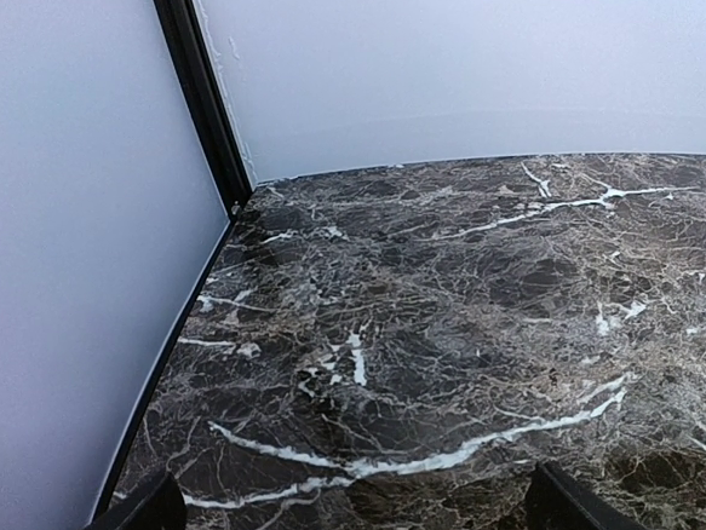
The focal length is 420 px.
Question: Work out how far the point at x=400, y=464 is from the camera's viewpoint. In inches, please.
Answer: 7.1

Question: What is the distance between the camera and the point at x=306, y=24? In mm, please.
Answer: 374

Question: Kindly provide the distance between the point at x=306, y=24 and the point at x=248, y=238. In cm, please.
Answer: 22.7

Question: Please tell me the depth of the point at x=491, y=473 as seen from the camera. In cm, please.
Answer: 16.6

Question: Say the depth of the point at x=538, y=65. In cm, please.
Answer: 37.1

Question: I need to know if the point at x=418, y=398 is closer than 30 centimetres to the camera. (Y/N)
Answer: Y

